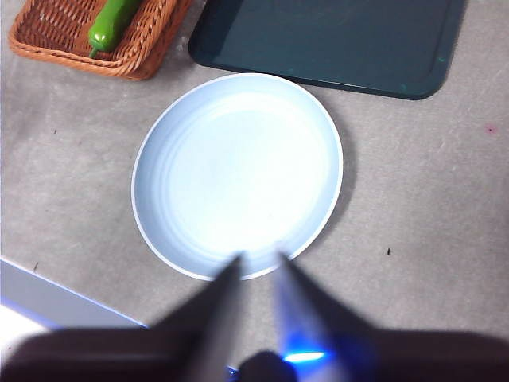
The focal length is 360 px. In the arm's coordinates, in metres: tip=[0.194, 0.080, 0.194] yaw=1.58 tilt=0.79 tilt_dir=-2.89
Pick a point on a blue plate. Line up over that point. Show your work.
Blue plate: pixel (238, 170)
Where the gripper would land: (314, 313)
Error right in the picture ≈ -0.066 m
Error up in the picture ≈ 0.133 m
Picture right, in the arm's axes = (cos(yaw), sin(yaw)) = (cos(1.58), sin(1.58)) = (-0.009, 1.000)
Picture up, in the arm's axes = (-sin(yaw), cos(yaw)) = (-1.000, -0.009)
Move = error right × picture right + error up × picture up = -0.066 × (-0.009, 1.000) + 0.133 × (-1.000, -0.009) = (-0.132, -0.067) m
New position = tip + move = (0.194, 0.080) + (-0.132, -0.067) = (0.062, 0.013) m
Length of the move = √((-0.132)² + (-0.067)²) = 0.148 m
Lined up already (within 0.02 m)? 0.148 ≥ 0.02, so no
